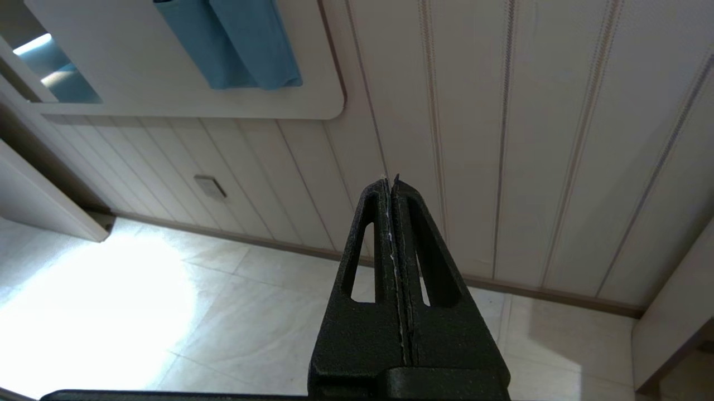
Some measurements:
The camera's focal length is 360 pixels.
Which is closer: the surface at (x=657, y=303), the surface at (x=120, y=317)?
A) the surface at (x=657, y=303)
B) the surface at (x=120, y=317)
Answer: A
Which is closer: the surface at (x=520, y=168), the surface at (x=674, y=132)?
A) the surface at (x=674, y=132)
B) the surface at (x=520, y=168)
Answer: A
Which is closer: the surface at (x=220, y=57), the surface at (x=195, y=168)?
A) the surface at (x=195, y=168)
B) the surface at (x=220, y=57)
Answer: B
What's the depth to the surface at (x=691, y=243)?
A) 60.5 cm
B) 87.1 cm
Answer: A
Using depth, how far is the surface at (x=657, y=303) from the surface at (x=520, y=168)?
A) 44.4 cm
B) 75.0 cm
Answer: A
